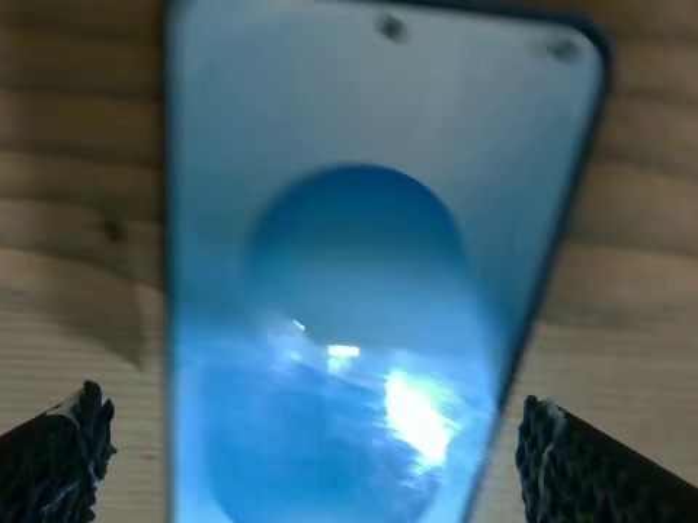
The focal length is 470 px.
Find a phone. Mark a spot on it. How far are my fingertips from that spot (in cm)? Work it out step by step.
Where the fingertips would meet: at (313, 428), depth ≈ 9.5 cm
Phone: at (380, 125), depth ≈ 9.1 cm
Ahead = object depth - fingertip depth = 9.1 - 9.5 = -0.4 cm
Right of the fingertips ≈ 1.3 cm
Down from the fingertips ≈ -6.0 cm
Straight-line distance = sqrt(ahead^2 + right^2 + down^2) = sqrt((-0.4)^2 + 1.3^2 + (-6.0)^2) = 6.2 cm
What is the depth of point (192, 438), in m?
0.12
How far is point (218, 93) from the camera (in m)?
0.09
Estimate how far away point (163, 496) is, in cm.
12.7
